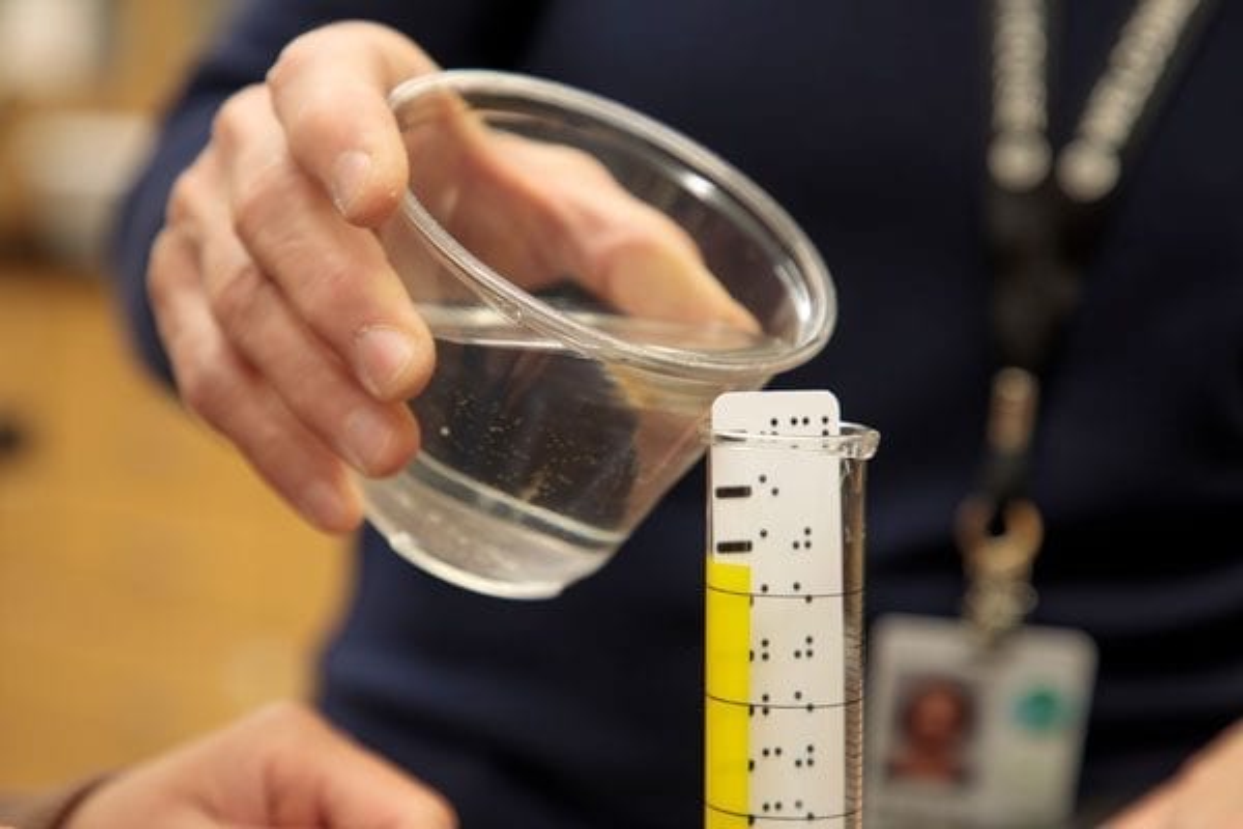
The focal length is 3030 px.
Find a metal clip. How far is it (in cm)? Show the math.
Position in the image: (999, 564)
Opposite edges: (995, 643), (1005, 504)
Size in pixels = sqrt((1005 - 995)^2 + (643 - 504)^2) = 139 px
True size ≈ 3.4 cm
Depth = focal length * true size / size in pixels = 3030 * 3.4 / 139 = 74.1 cm
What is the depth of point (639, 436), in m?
0.54
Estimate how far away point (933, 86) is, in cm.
75.6
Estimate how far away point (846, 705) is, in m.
0.50
